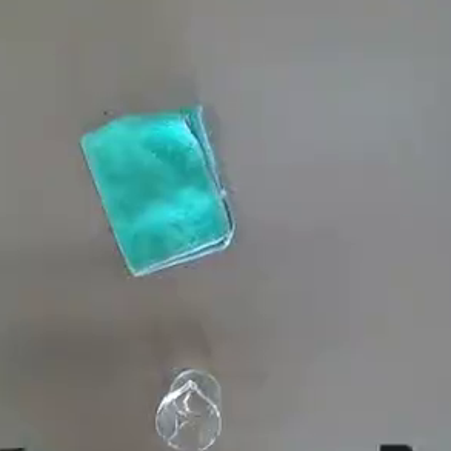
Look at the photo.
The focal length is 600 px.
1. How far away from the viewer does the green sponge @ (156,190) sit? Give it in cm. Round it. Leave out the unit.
57
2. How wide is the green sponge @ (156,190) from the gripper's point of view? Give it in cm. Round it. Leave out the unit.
12
